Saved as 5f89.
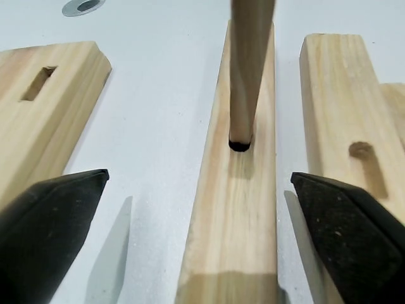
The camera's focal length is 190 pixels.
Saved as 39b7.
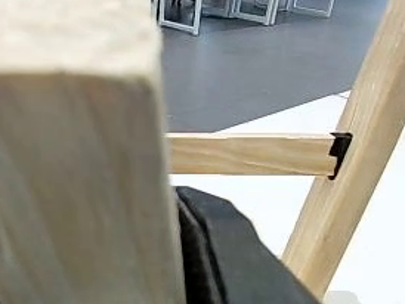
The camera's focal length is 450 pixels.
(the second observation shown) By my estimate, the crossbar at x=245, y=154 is 0.221 metres from the camera.
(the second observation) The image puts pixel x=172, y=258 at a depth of 0.060 metres.
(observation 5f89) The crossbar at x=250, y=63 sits 0.061 metres from the camera.
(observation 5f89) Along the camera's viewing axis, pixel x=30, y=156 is 0.110 metres out.
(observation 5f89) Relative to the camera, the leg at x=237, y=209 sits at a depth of 0.088 metres.
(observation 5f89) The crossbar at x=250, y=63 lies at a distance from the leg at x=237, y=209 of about 0.060 metres.
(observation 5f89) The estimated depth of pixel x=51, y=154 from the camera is 0.121 metres.
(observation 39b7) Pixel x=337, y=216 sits 0.225 metres from the camera.
